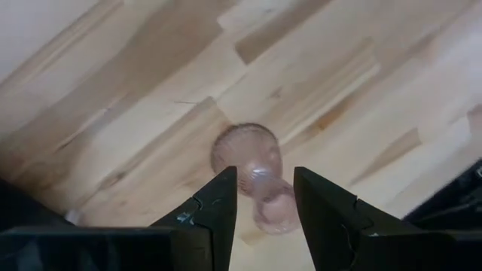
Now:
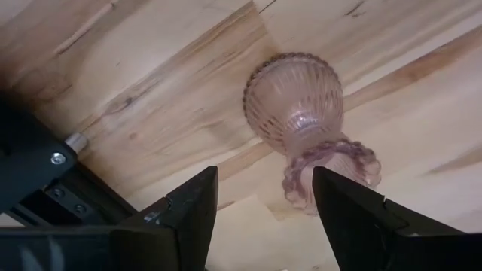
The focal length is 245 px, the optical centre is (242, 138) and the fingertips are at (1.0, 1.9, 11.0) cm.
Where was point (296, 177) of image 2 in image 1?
[261, 212]
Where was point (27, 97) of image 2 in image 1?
[28, 186]
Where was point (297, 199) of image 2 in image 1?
[264, 226]
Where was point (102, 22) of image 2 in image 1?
[98, 122]
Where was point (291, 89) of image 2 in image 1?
[245, 150]
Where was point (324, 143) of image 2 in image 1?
[274, 188]
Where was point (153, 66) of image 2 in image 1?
[140, 147]
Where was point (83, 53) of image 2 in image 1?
[81, 146]
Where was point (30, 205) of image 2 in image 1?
out of view
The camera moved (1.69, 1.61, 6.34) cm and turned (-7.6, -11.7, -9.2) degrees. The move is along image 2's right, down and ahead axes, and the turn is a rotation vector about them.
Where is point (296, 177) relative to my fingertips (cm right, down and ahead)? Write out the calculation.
In image 1: (261, 212)
Lens distortion: small
Without the rotation = (261, 212) rotated by (7.6, 11.7, 9.2) degrees = (302, 186)
Disparity in y = 186 − 177 = 9 px, too small to triangulate
Depth by eye ≈ 11.0 cm
Right of the camera = (x − centre x) × depth / focal length = (296 − 242) × 11.0 / 245 = 2.4 cm
Down from the camera = (y − centre y) × depth / focal length = (177 − 138) × 11.0 / 245 = 1.8 cm
From the fingertips = (right, down, depth) − fingertips = (2.4, 1.8, 11.0) − (1.0, 1.9, 11.0) = (1.4, -0.1, 0.0) cm
Between the fingers? yes
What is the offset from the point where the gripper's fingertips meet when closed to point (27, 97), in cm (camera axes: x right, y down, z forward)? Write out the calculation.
In image 1: (28, 186)
Lens distortion: small
Without the rotation = (28, 186) rotated by (7.6, 11.7, 9.2) degrees = (103, 123)
Disparity in x = 103 − 27 = 76 px
Pixels from centre = 103 − 242 = -139 px
Depth = (focal length × move right − pixels from centre × move ahead) / disparity = (245 × 1.69 − (-139) × 6.34) / 76 = (414.05 − (-881.26)) / 76 = 1295.31 / 76 = 17.0 cm
Right of the camera ≈ -15.1 cm
Down from the camera ≈ -2.9 cm
From the fingertips = (right, down, depth) − fingertips = (-15.1, -2.9, 17.0) − (1.0, 1.9, 11.0) = (-16.1, -4.8, 6.0) cm
Between the fingers? no
